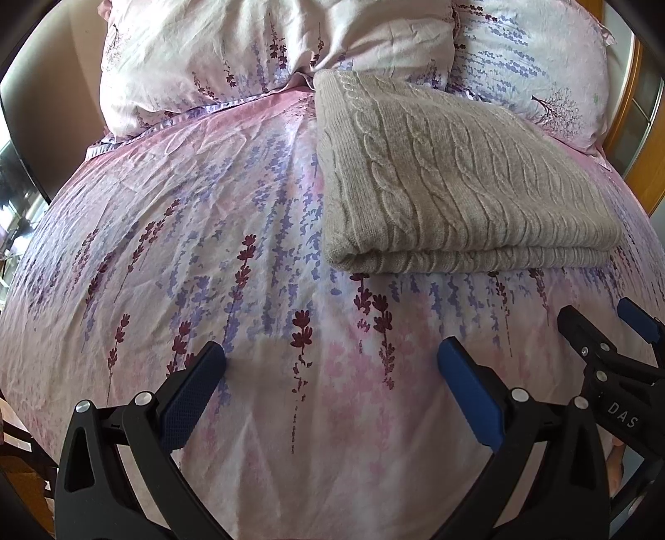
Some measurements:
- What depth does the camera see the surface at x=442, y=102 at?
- roughly 0.161 metres
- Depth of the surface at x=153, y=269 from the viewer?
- roughly 0.140 metres
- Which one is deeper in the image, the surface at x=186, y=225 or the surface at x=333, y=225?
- the surface at x=186, y=225
